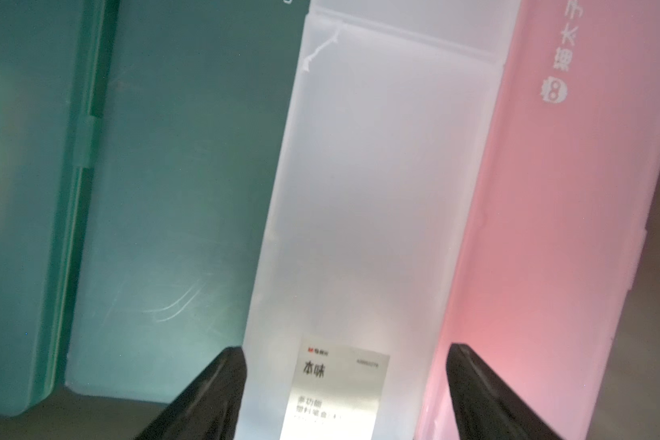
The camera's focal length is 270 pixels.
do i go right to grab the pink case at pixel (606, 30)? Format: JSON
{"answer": true}

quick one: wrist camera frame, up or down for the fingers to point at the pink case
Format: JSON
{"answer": "up"}

